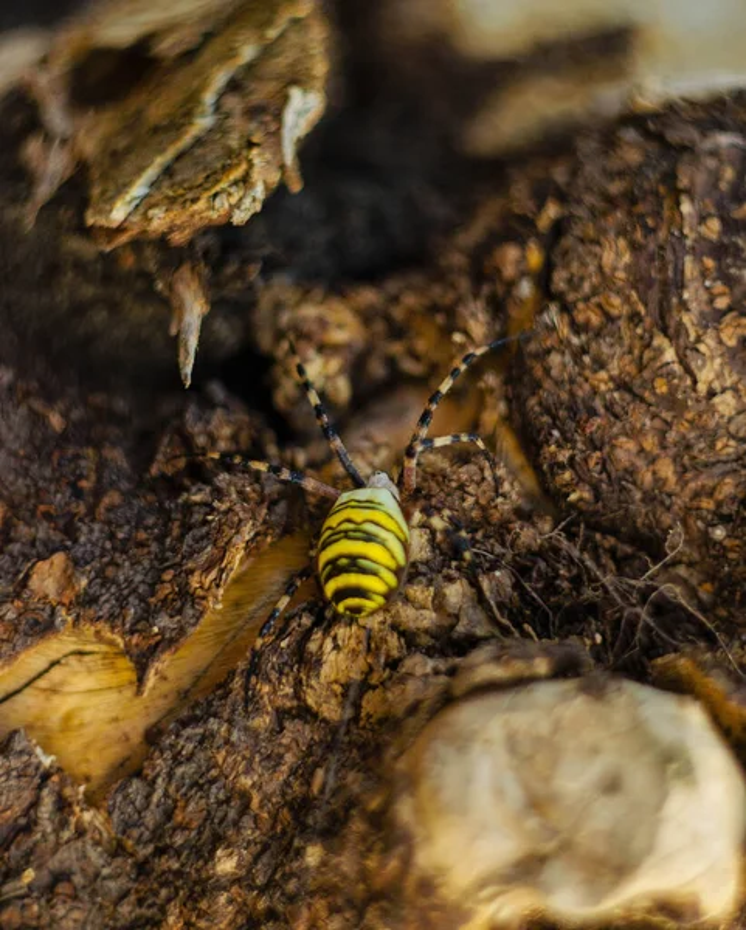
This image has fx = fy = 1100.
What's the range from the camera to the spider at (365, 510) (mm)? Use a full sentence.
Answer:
From the viewpoint of this photo, the spider at (365, 510) is 106 millimeters away.
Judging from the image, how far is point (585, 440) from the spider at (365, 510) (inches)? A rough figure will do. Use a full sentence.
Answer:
A string stretched from point (585, 440) to the spider at (365, 510) would measure 1 inch.
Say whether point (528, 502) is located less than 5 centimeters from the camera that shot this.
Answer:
No.
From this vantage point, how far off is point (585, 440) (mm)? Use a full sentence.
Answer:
Along the camera's viewing axis, point (585, 440) is 106 millimeters out.
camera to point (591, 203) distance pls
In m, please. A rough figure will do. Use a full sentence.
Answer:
In camera coordinates, point (591, 203) has a depth of 0.11 meters.
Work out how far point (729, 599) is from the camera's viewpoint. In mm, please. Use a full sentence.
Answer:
The depth of point (729, 599) is 104 millimeters.
